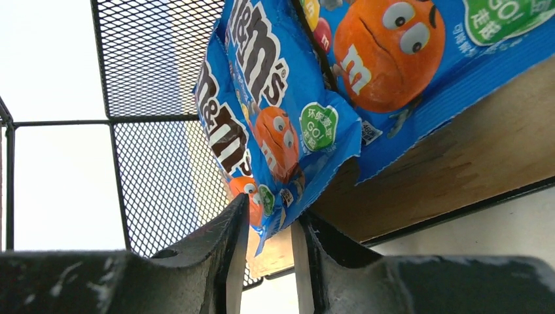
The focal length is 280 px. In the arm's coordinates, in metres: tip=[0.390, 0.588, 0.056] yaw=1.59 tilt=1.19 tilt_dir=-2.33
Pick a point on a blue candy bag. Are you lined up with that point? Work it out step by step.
Blue candy bag: at (281, 118)
Going straight down, the gripper lands at: (270, 197)
Error right in the image: about 0.036 m
Error up in the image: about 0.042 m
Image right, in the arm's axes = (cos(yaw), sin(yaw)) = (cos(1.59), sin(1.59)) = (-0.019, 1.000)
Image up, in the arm's axes = (-sin(yaw), cos(yaw)) = (-1.000, -0.019)
Move = error right * image right + error up * image up = 0.036 * (-0.019, 1.000) + 0.042 * (-1.000, -0.019) = (-0.043, 0.035) m
New position = tip + move = (0.390, 0.588) + (-0.043, 0.035) = (0.347, 0.623) m
Length of the move = sqrt((-0.043)^2 + 0.035^2) = 0.055 m
Lined up (within 0.02 m)? 0.055 >= 0.02, so no
